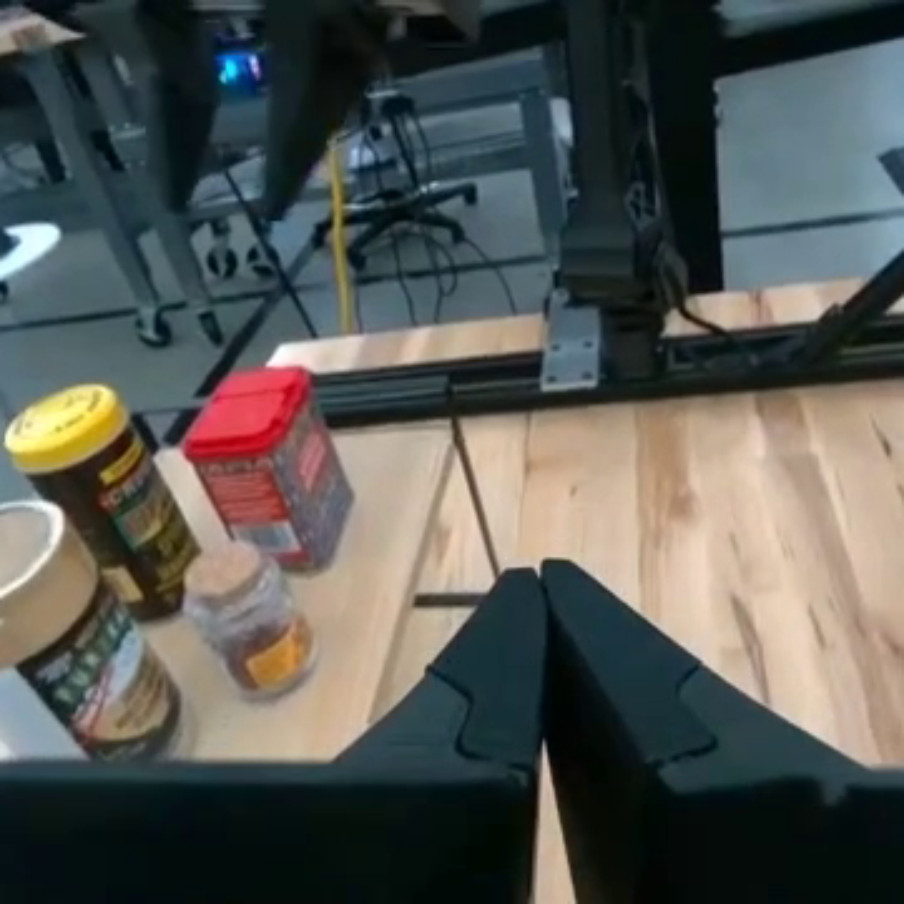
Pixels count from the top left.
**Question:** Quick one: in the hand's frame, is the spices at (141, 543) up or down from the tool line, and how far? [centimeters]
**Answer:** It's 10.4cm down in the gripper's frame.

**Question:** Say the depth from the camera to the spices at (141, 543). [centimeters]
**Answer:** Its depth is about 36.4cm.

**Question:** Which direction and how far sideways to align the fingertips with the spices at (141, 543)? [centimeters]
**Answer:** Estimate: 16.0cm left.

